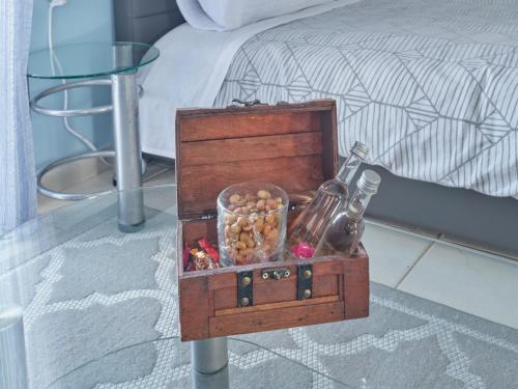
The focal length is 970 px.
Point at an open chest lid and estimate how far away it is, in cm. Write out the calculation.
Location: (253, 151)
Edges: (176, 166), (336, 133)
Span in pixels = √((336 − 176)² + (166 − 133)²) = 163 px
Physical span ≈ 19.5 cm
Depth = focal length × physical span ÷ span in pixels = 970 × 19.5 ÷ 163 = 116.0 cm
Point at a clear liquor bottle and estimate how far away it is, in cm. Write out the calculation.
Location: (323, 206)
Edges: (291, 257), (364, 144)
Span in pixels = √((364 − 291)² + (257 − 144)²) = 135 px
Physical span ≈ 15.5 cm
Depth = focal length × physical span ÷ span in pixels = 970 × 15.5 ÷ 135 = 111.4 cm
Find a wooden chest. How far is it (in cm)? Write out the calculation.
Location: (280, 164)
Edges: (247, 108), (271, 328)
Span in pixels = √((271 − 247)² + (328 − 108)²) = 221 px
Physical span ≈ 26.1 cm
Depth = focal length × physical span ÷ span in pixels = 970 × 26.1 ÷ 221 = 114.6 cm
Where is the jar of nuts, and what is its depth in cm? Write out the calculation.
Location: (252, 223)
Edges: (241, 264), (260, 183)
Span in pixels = √((260 − 241)² + (264 − 183)²) = 83 px
Physical span ≈ 9.1 cm
Depth = focal length × physical span ÷ span in pixels = 970 × 9.1 ÷ 83 = 106.3 cm
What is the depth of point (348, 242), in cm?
106.3
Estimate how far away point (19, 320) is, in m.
1.270
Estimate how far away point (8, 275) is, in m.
1.314
